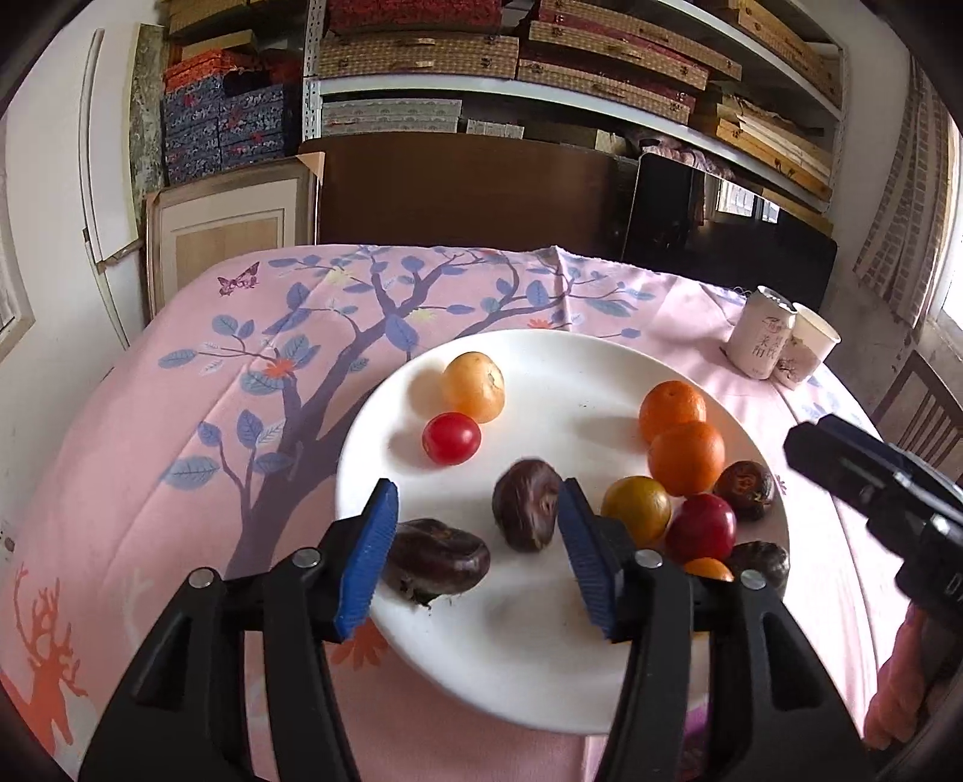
[request] How wide is the red cherry tomato at (449,438), so I know how far to open the claw? Reply in plain English.
[reply] Best guess: 3.0 centimetres.
[request] Calculate the distance from the orange at (673,403) to the white plate at (516,647). Reply in plain English.
[reply] ~16.6 centimetres
